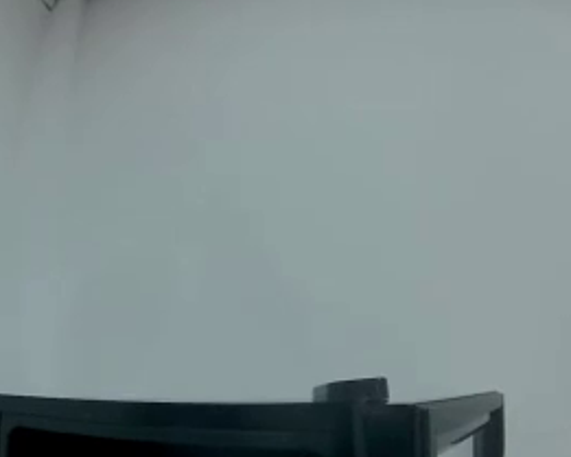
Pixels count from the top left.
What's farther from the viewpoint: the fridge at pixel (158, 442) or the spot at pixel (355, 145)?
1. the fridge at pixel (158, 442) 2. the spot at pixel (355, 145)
2. the spot at pixel (355, 145)
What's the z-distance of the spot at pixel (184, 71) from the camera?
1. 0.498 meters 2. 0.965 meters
2. 0.965 meters
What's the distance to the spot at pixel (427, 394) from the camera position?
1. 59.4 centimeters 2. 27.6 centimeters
1. 59.4 centimeters
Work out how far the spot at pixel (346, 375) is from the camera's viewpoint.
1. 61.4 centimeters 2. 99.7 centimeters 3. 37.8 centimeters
1. 61.4 centimeters
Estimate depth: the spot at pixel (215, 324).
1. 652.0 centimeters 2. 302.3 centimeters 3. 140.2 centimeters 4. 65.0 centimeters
4. 65.0 centimeters
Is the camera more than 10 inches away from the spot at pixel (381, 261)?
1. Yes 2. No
1. Yes
